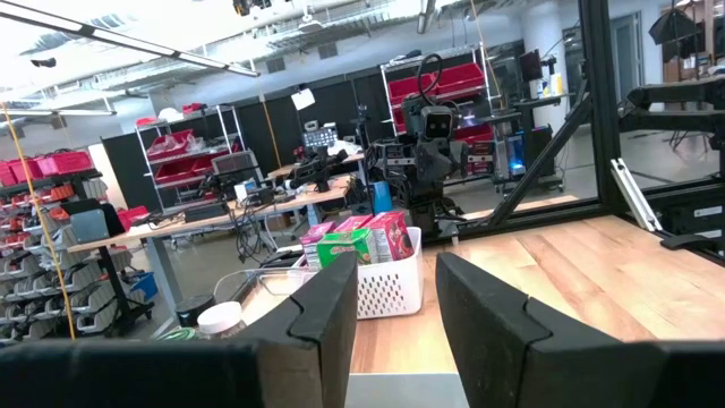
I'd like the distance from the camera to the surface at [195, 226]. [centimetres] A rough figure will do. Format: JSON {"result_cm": 227}
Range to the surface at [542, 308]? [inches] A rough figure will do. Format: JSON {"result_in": 3}
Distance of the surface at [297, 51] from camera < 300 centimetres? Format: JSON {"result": false}
